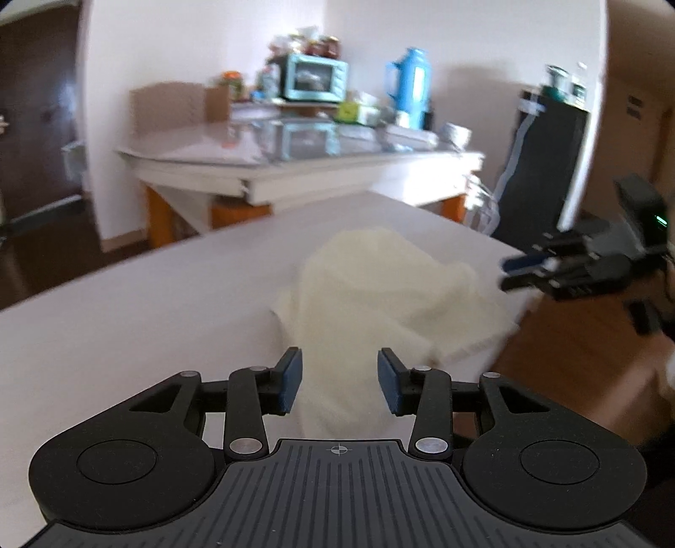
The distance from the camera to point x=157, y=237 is 97 centimeters.
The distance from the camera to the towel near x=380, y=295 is 31 centimeters.
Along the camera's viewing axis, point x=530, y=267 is 32 centimeters out.
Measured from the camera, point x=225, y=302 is 30 centimeters away.
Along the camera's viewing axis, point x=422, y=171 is 76 centimeters out.
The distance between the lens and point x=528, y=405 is 7 centimeters.
